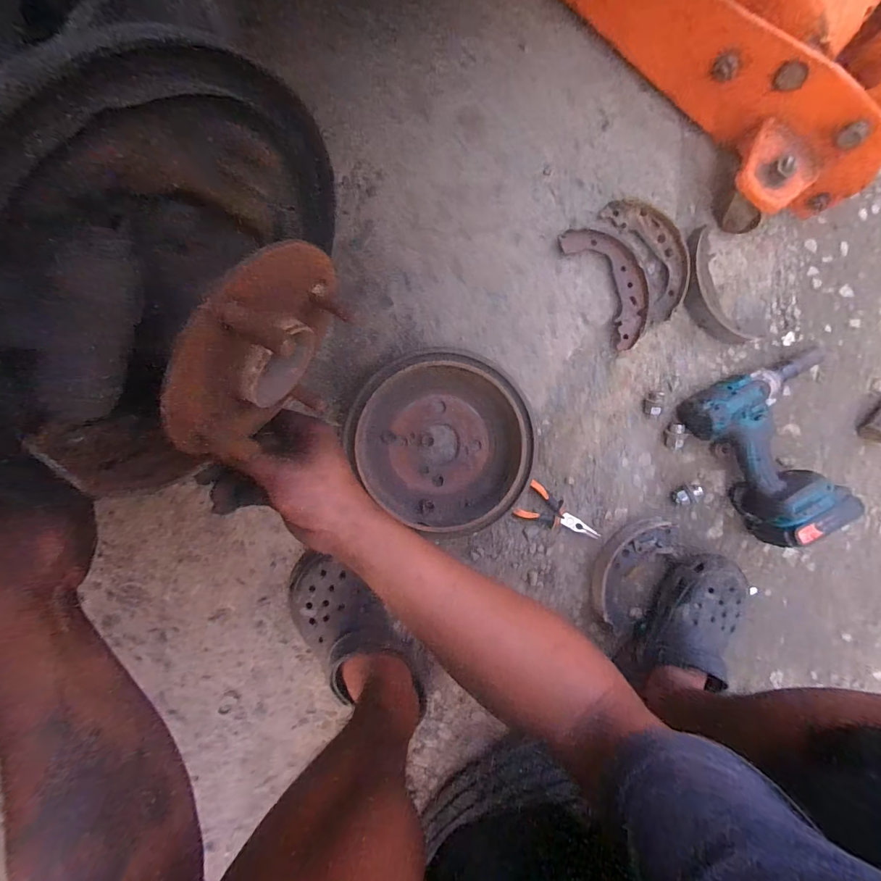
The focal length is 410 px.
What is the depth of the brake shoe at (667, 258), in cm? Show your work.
Opposite edges: (610, 201), (671, 316)
True size parallel to the image plane: about 17.5 cm
Size in pixels = sqrt((671 - 610)^2 + (316 - 201)^2) = 130 px
Depth = focal length * true size / size in pixels = 410 * 17.5 / 130 = 55.2 cm
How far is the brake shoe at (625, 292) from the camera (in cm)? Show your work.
Opposite edges: (571, 229), (636, 343)
True size parallel to the image plane: about 17.8 cm
Size in pixels = sqrt((636 - 571)^2 + (343 - 229)^2) = 131 px
Depth = focal length * true size / size in pixels = 410 * 17.8 / 131 = 55.7 cm
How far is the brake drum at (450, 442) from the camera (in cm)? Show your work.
Opposite edges: (344, 440), (534, 440)
True size parallel to the image plane: about 24.5 cm
Size in pixels = 534 - 344 = 190 px
Depth = focal length * true size / size in pixels = 410 * 24.5 / 190 = 52.9 cm
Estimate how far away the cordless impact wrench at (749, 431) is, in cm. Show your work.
Opposite edges: (744, 373), (806, 546)
True size parallel to the image plane: about 24.9 cm
Size in pixels = sqrt((806 - 744)^2 + (546 - 373)^2) = 184 px
Depth = focal length * true size / size in pixels = 410 * 24.9 / 184 = 55.5 cm
